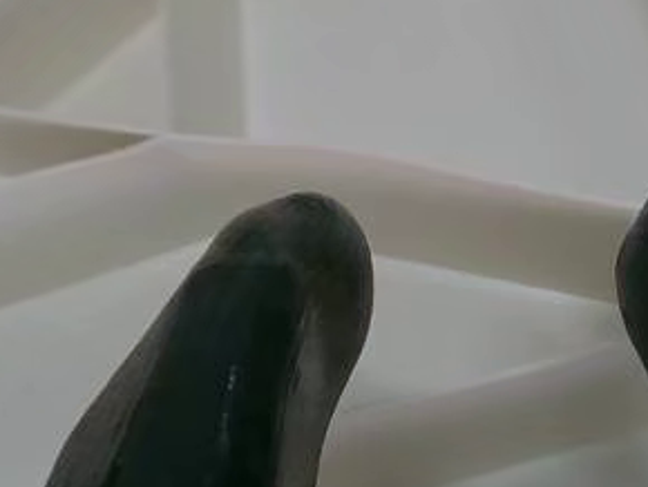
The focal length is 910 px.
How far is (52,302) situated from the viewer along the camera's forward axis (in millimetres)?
155

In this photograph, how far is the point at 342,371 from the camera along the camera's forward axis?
3.65 inches

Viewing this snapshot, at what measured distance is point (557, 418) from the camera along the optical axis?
109mm

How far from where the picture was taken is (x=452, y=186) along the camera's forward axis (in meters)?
0.131

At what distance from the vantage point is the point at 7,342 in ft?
0.507

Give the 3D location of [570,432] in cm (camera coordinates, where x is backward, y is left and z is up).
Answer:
(-10.8, -3.0, -2.3)

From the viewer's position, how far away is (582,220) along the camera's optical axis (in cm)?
12.2

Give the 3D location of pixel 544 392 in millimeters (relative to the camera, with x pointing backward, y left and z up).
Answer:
(-108, -27, -18)

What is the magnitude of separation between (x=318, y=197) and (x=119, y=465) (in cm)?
3.9

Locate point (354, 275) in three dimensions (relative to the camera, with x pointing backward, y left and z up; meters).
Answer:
(-0.091, -0.003, -0.003)

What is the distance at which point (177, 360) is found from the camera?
0.068 metres

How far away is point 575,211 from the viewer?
0.121 metres

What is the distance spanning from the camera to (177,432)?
6.3 centimetres
